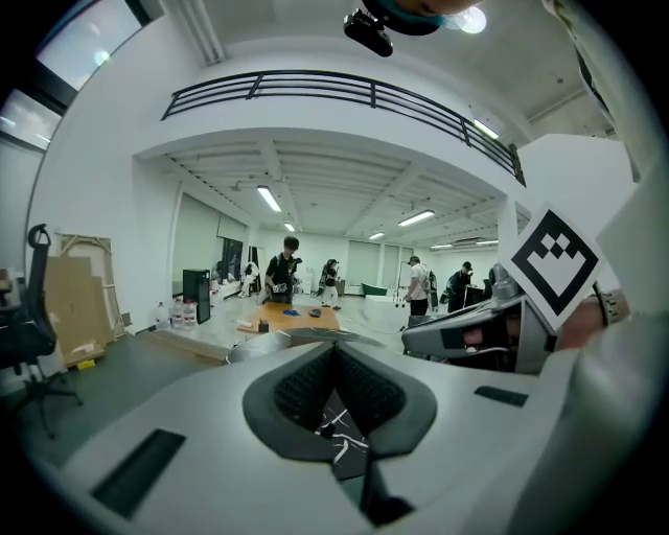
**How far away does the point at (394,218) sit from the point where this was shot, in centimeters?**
440.4 cm

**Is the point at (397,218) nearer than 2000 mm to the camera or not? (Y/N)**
N

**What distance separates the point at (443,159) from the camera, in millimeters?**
1364 mm

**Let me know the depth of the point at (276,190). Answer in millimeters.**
3184 mm

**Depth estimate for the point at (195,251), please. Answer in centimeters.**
314.6 cm

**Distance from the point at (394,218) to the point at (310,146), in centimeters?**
335.2 cm

